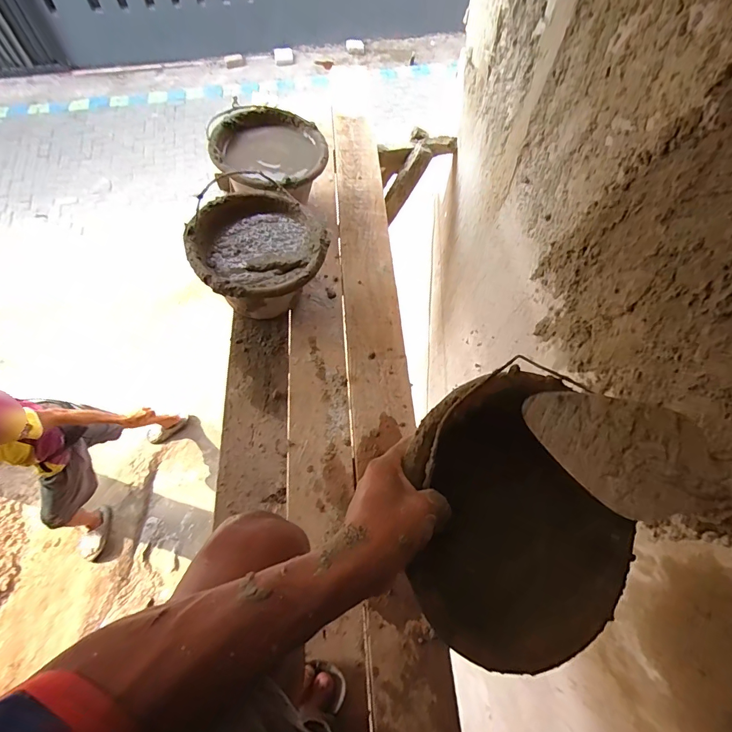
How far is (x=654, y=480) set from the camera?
0.972 ft

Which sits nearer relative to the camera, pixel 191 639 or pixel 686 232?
pixel 191 639

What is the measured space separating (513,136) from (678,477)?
0.859m

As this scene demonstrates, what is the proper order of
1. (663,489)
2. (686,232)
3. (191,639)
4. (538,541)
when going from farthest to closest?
(686,232) → (538,541) → (663,489) → (191,639)

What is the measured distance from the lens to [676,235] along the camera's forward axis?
0.518m

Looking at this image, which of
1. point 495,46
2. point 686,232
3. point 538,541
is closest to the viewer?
point 538,541

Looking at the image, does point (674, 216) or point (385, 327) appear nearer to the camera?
point (674, 216)

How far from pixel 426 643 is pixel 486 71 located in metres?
1.229

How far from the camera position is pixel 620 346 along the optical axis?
633mm

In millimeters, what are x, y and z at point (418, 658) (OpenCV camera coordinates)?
(75, 418, 577)

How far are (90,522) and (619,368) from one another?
278.0 centimetres

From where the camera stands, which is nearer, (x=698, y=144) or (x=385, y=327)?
(x=698, y=144)

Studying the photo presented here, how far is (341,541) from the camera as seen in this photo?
274 millimetres

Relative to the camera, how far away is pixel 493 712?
1.403 m

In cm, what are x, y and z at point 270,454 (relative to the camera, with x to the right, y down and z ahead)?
(-17.0, 15.7, 72.0)

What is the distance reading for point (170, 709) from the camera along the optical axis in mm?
243

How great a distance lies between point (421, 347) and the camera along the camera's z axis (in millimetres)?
1606

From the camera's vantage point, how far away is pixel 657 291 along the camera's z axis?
1.817ft

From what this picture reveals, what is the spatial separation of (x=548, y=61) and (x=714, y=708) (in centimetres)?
103.8

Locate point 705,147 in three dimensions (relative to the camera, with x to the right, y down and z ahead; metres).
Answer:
(0.397, -0.255, 0.472)

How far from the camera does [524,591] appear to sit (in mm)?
438

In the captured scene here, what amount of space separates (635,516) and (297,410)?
574 mm

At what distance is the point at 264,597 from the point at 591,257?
0.697 metres
